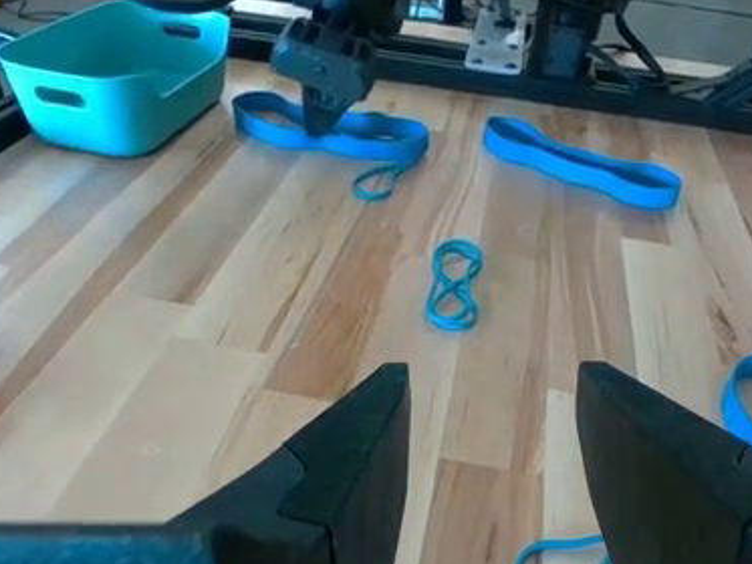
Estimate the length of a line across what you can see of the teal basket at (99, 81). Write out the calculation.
Actual size: about 14.2 cm
Edge pixels: (3, 65), (221, 90)
Apparent size = sqrt((221 - 3)^2 + (90 - 65)^2) = 219 px
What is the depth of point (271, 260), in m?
0.36
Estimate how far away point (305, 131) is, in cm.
46.1
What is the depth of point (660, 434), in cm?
7.8
